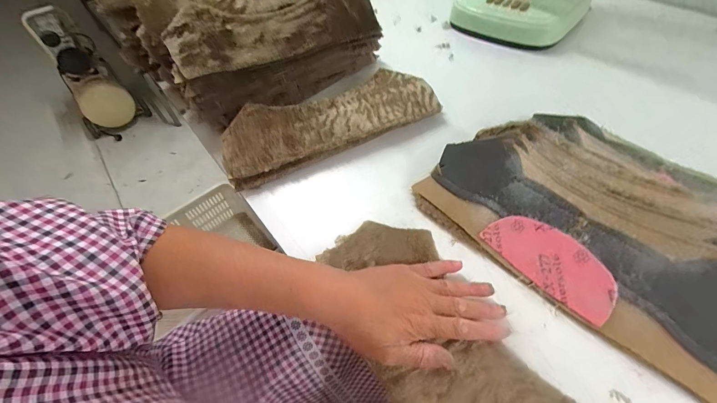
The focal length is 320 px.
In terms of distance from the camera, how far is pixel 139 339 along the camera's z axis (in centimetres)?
26.4

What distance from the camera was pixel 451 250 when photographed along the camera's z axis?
381mm

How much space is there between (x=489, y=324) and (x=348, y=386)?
21.6 centimetres

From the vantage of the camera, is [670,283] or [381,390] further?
[381,390]

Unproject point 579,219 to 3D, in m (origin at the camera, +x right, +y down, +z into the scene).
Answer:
(0.232, 0.019, 0.332)

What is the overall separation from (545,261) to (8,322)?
0.44 meters

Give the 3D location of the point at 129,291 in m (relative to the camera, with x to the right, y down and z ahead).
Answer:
(-0.177, 0.069, 0.244)

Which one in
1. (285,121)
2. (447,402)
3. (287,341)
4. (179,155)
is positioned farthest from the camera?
(179,155)

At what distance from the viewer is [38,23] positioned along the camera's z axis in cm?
134.2

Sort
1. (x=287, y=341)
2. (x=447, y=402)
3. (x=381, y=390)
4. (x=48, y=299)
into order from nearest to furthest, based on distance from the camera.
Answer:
1. (x=48, y=299)
2. (x=447, y=402)
3. (x=287, y=341)
4. (x=381, y=390)

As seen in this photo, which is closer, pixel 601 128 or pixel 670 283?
pixel 670 283

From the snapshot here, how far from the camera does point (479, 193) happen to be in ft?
1.27

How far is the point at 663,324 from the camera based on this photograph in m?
0.29

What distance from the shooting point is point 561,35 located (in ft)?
2.13

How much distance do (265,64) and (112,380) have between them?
43.6 cm

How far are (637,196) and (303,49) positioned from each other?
0.49 m

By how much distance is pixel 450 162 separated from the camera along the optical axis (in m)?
0.42

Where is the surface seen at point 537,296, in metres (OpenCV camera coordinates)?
(0.190, 0.101, 0.335)

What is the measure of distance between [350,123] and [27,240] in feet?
1.23

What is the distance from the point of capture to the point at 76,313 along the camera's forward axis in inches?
8.82

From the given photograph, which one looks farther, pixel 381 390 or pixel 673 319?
pixel 381 390

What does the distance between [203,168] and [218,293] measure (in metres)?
1.39

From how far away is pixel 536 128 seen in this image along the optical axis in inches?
15.71
